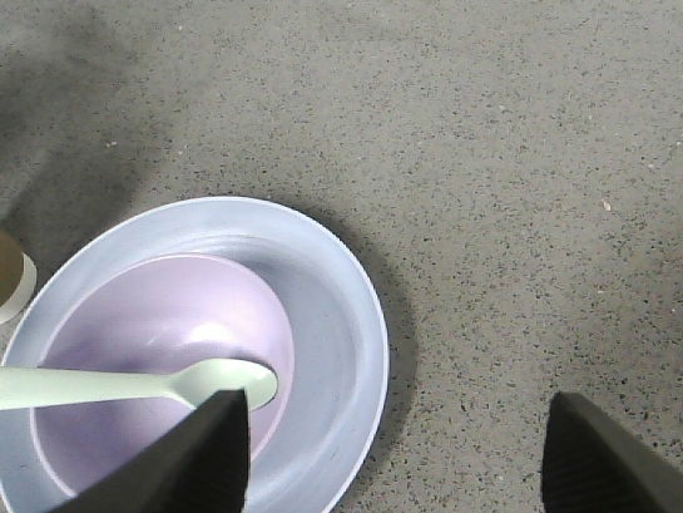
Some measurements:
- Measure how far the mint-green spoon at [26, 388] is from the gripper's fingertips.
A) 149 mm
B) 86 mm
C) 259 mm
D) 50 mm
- C
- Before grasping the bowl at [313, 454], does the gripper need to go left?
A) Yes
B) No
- A
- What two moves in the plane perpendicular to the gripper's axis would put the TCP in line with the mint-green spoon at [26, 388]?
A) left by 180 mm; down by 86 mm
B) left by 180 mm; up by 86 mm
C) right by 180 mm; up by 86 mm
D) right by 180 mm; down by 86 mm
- A
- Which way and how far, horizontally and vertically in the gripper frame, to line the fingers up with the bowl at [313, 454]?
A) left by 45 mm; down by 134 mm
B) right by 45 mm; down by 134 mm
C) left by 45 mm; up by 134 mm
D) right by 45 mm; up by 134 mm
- A
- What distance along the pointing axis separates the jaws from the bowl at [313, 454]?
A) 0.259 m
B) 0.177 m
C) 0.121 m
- B
